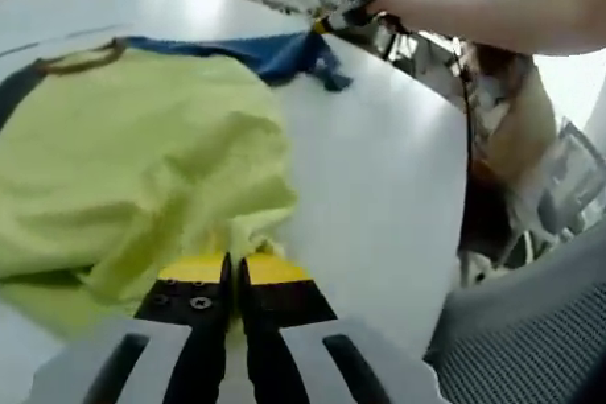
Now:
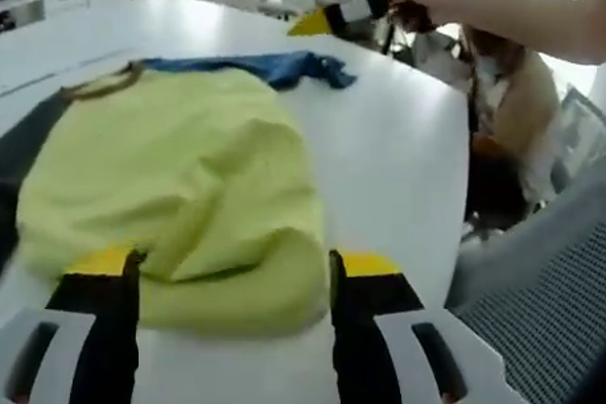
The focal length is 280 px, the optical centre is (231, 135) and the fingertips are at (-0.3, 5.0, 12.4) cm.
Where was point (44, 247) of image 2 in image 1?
out of view
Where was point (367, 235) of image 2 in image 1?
[346, 253]
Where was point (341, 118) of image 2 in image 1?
[333, 121]
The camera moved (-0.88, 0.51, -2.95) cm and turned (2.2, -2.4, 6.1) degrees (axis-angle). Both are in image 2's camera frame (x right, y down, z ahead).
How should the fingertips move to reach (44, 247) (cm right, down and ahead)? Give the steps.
Same point in image 1: out of view, so can't triangulate
Estimated depth ≈ 15.7 cm
Right of the camera ≈ -13.5 cm
Down from the camera ≈ 8.1 cm
From the fingertips = (right, down, depth) - fingertips = (-13.5, 8.1, 15.7) - (-0.3, 5.0, 12.4) = (-13.2, 3.1, 3.3) cm
Between the fingers? no
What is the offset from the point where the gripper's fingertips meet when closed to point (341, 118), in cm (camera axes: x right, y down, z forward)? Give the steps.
Same point in image 1: (333, 121)
Lens distortion: small
Without the rotation = (333, 121) rotated by (-2.2, 2.4, -6.1) degrees = (345, 120)
Disparity in x = 345 - 341 = 4 px, too small to triangulate
Estimated depth ≈ 32.8 cm
Right of the camera ≈ 13.6 cm
Down from the camera ≈ -2.1 cm
From the fingertips = (right, down, depth) - fingertips = (13.6, -2.1, 32.8) - (-0.3, 5.0, 12.4) = (13.9, -7.1, 20.4) cm
Between the fingers? no
